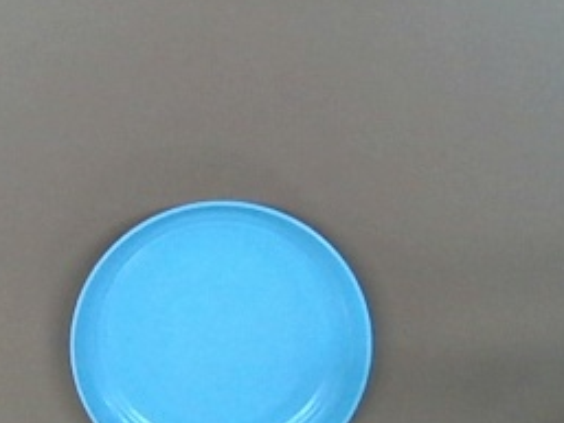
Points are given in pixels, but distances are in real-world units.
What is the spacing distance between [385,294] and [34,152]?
10.01 inches

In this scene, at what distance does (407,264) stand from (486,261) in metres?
0.053

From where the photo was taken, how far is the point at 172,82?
21.57 inches

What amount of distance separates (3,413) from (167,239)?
17.0cm

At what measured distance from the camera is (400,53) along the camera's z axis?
0.563 meters

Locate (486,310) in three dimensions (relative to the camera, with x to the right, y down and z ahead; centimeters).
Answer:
(13.7, 6.7, 59.9)

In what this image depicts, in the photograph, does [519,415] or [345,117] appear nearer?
[345,117]

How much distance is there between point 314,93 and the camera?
561 mm

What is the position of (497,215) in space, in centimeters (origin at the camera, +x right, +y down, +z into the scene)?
(14.1, 0.3, 58.9)

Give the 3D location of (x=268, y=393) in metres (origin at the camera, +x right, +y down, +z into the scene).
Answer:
(-0.010, 0.125, 0.584)

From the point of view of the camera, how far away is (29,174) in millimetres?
546

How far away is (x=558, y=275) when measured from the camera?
60.1cm

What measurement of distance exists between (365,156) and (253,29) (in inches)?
4.37

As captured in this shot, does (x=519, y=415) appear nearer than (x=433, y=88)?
No

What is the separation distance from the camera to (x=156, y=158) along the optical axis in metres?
0.555

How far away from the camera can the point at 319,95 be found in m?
0.561

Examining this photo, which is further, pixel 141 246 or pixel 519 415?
pixel 519 415

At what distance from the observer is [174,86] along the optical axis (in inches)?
21.60

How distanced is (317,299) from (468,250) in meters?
0.107

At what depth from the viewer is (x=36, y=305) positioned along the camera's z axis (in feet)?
1.841

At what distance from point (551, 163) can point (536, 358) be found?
135mm
